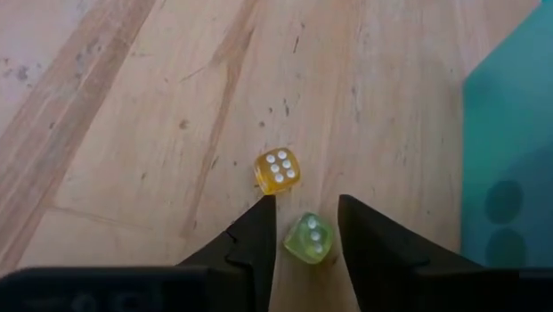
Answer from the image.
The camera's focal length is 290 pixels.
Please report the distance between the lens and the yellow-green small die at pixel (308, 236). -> Its depth is about 0.099 metres.
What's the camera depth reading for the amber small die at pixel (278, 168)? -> Around 0.104 metres.
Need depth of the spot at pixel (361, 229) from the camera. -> Close to 0.080 metres.
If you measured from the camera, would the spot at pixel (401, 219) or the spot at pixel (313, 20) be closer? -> The spot at pixel (401, 219) is in front.
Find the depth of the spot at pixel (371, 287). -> 0.075 metres from the camera.
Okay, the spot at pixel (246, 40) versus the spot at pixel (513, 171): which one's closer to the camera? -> Pretty sure it's the spot at pixel (513, 171).
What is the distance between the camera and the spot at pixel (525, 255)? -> Estimated at 0.087 metres.
